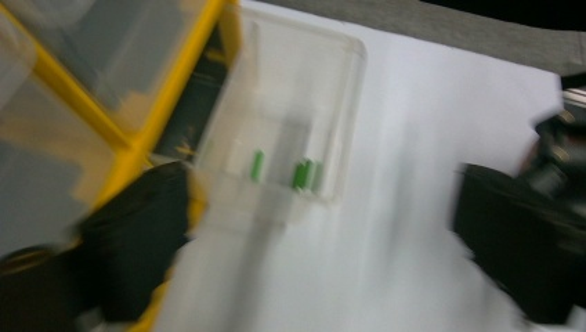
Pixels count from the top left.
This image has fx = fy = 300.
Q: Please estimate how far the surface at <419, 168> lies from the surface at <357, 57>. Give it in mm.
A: Around 135 mm
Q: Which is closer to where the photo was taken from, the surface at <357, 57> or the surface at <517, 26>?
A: The surface at <357, 57>
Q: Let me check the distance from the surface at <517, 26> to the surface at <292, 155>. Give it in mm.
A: Around 1479 mm
